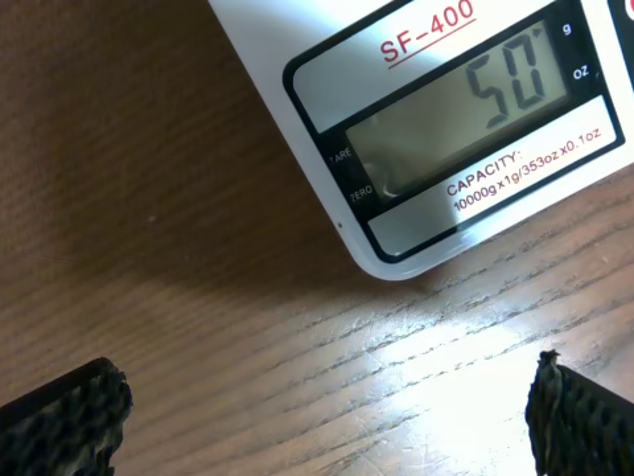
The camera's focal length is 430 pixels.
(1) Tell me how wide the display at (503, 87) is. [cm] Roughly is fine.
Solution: 2 cm
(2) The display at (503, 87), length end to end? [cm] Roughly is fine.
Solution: 5 cm
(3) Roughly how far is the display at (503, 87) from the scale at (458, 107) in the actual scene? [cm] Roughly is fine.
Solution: 1 cm
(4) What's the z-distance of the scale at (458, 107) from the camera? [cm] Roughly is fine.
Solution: 10 cm
